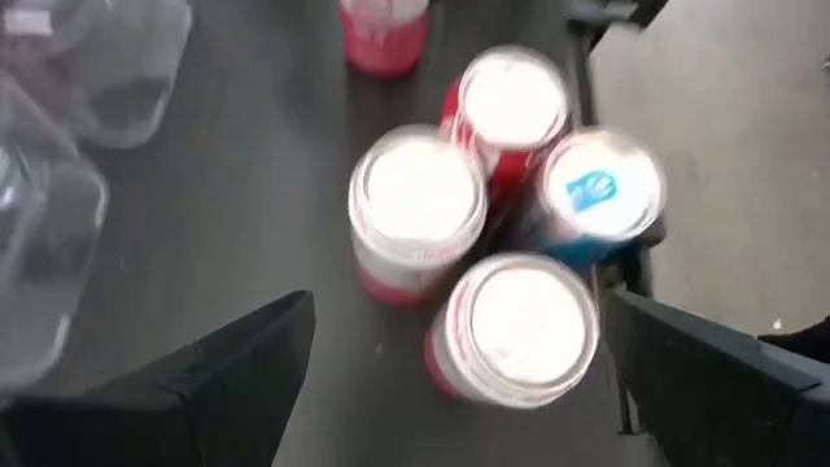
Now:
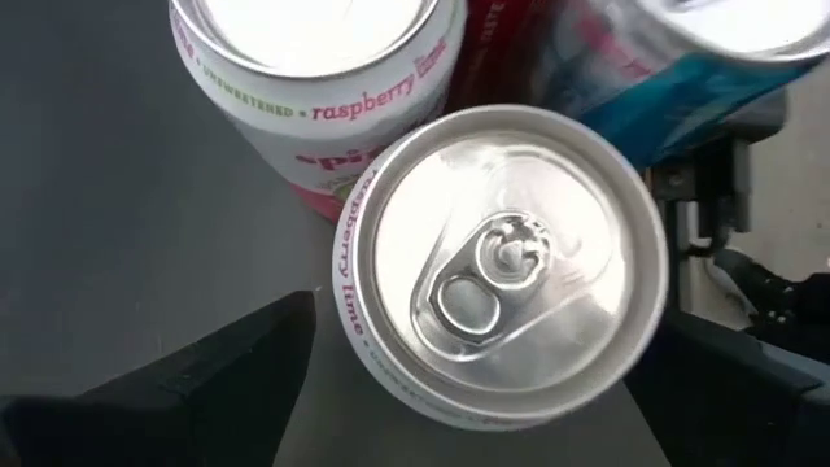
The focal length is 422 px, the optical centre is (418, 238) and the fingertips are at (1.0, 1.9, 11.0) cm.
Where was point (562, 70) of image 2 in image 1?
[531, 228]
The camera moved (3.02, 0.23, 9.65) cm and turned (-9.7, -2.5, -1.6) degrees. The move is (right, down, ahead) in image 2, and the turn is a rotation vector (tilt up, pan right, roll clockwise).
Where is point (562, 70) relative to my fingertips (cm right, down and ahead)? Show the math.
Same point in image 1: (531, 228)
Lens distortion: small
Corrected for the turn = (531, 228) rotated by (9.7, 2.5, 1.6) degrees = (555, 158)
Shift in y = 158 - 70 = 88 px
Pixels from centre = 158 - 238 = -80 px
Depth = (focal length * move down - pixels from centre * move ahead) / shift = (422 * 0.23 - (-80) * 9.65) / 88 = (97.06 - (-772)) / 88 = 869.06 / 88 = 9.9 cm
Right of the camera = (x - centre x) * depth / focal length = (562 - 418) * 9.9 / 422 = 3.4 cm
Down from the camera = (y - centre y) * depth / focal length = (70 - 238) * 9.9 / 422 = -3.9 cm
From the fingertips = (right, down, depth) - fingertips = (3.4, -3.9, 9.9) - (1.0, 1.9, 11.0) = (2.4, -5.8, -1.1) cm
Between the fingers? no
